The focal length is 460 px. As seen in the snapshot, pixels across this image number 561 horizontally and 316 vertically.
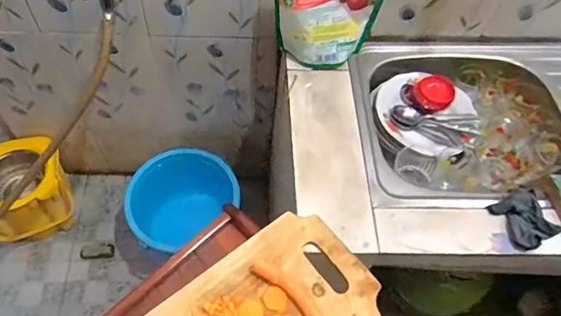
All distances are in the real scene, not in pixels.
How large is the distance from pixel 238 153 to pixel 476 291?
787mm

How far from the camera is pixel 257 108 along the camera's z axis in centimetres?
123.0

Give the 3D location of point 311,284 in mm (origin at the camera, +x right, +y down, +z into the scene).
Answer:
(38, 163, 611)

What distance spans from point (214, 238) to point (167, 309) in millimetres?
266

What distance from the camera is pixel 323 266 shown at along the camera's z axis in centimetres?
63.9

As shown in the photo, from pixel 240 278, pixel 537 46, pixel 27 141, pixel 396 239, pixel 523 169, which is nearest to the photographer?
pixel 240 278

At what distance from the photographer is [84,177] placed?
1.529 metres

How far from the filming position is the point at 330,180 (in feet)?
2.765

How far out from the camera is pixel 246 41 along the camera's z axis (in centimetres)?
102.2

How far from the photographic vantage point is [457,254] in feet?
2.624

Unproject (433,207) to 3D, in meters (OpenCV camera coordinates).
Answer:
(0.265, 0.086, 0.834)

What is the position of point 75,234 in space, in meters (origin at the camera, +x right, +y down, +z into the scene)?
(-0.665, 0.248, 1.446)

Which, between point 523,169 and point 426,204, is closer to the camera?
point 426,204

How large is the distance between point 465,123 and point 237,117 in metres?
0.568

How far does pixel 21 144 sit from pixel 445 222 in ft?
3.793

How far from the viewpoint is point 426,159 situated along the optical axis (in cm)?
93.1

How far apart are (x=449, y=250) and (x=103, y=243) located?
1054 millimetres

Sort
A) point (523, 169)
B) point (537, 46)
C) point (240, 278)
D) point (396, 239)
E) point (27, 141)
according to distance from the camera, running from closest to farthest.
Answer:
1. point (240, 278)
2. point (396, 239)
3. point (523, 169)
4. point (537, 46)
5. point (27, 141)

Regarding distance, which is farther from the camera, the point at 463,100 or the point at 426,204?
the point at 463,100

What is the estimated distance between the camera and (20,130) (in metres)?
1.281

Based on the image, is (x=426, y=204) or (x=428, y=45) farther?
(x=428, y=45)

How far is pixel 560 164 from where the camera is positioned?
0.921m

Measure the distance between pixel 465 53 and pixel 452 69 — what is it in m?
0.041
